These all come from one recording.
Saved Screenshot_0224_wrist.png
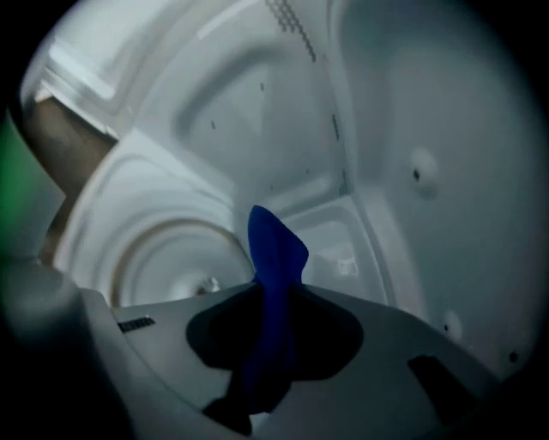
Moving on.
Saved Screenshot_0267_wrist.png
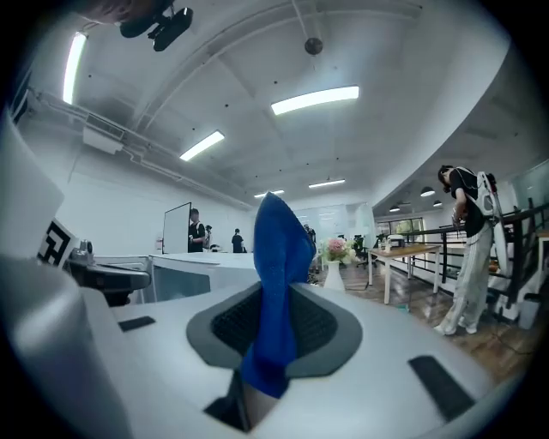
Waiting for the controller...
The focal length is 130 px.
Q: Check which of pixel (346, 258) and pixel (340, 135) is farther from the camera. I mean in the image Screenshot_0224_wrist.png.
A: pixel (346, 258)
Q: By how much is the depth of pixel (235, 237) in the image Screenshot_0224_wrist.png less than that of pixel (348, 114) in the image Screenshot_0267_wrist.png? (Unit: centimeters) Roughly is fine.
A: 213cm
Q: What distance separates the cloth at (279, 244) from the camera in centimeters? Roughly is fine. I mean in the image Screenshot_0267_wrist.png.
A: around 10cm
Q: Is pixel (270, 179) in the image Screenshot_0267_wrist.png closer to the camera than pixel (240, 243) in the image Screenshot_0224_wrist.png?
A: no
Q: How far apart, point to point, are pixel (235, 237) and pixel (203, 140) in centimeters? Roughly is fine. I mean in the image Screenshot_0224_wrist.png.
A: around 13cm
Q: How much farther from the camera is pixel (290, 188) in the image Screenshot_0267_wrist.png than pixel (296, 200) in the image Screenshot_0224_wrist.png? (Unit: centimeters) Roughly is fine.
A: 536cm
